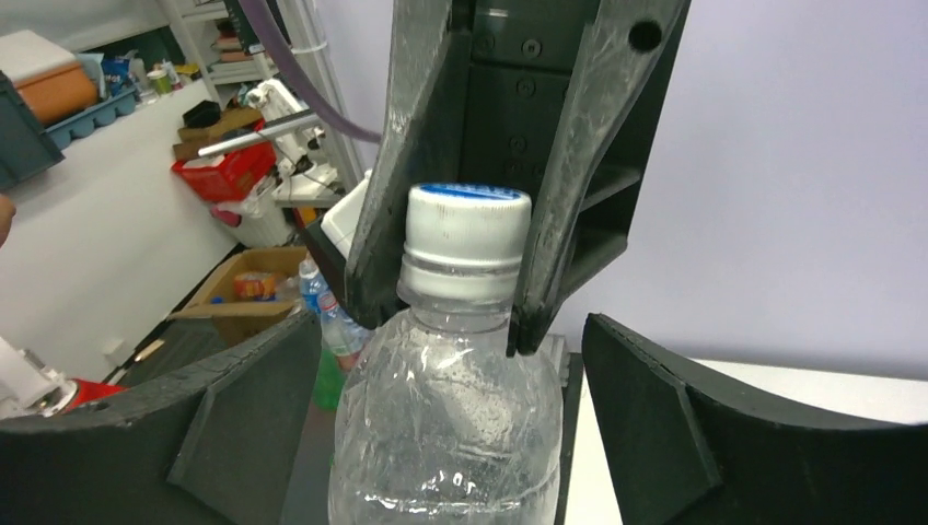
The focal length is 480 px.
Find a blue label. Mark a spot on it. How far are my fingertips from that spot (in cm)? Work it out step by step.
Where the fingertips would meet: pixel (450, 320), depth: about 14.9 cm
Blue label: pixel (459, 190), depth: about 11.3 cm
Ahead = object depth - fingertip depth = 11.3 - 14.9 = -3.6 cm
Right of the fingertips: about 0.3 cm
Down from the fingertips: about -3.5 cm
Total distance = sqrt(ahead^2 + right^2 + down^2) = sqrt((-3.6)^2 + 0.3^2 + (-3.5)^2) = 5.0 cm
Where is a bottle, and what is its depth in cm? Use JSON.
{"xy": [449, 420], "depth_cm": 11.1}
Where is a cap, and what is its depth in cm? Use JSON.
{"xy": [468, 219], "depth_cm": 10.4}
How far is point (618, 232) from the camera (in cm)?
15.3
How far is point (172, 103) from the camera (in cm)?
231.3
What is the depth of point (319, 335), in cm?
15.2
